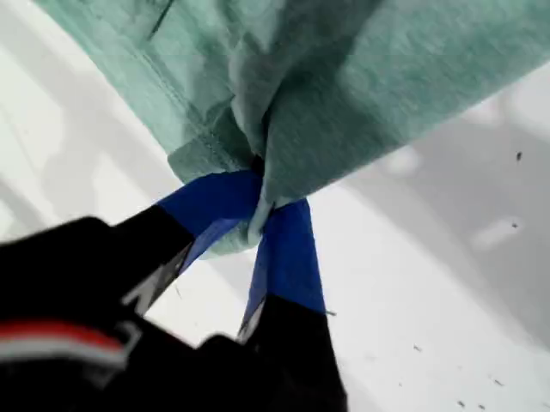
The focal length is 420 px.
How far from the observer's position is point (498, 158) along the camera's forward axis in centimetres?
14.1

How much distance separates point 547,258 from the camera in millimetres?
152
